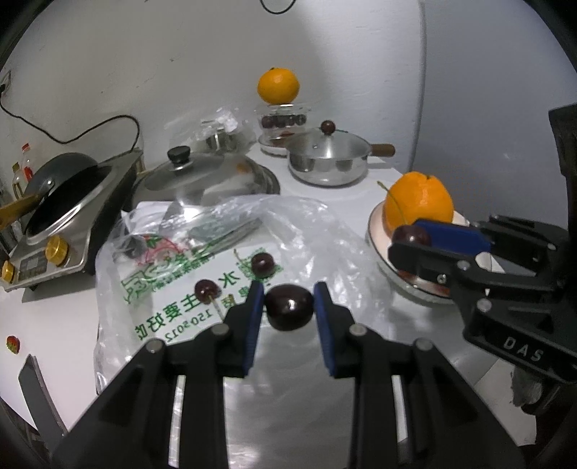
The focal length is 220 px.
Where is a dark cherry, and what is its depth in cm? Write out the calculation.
Pixel: (289, 307)
Endpoints: (285, 283), (295, 330)
Size in pixels = √((295 − 285)² + (330 − 283)²) = 48 px
Physical size ≈ 2.7 cm
Depth = focal length × physical size ÷ size in pixels = 220 × 2.7 ÷ 48 = 12.4 cm
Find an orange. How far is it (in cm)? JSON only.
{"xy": [418, 204], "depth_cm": 21.3}
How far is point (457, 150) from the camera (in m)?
0.39
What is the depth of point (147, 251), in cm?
23.5
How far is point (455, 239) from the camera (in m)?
0.11
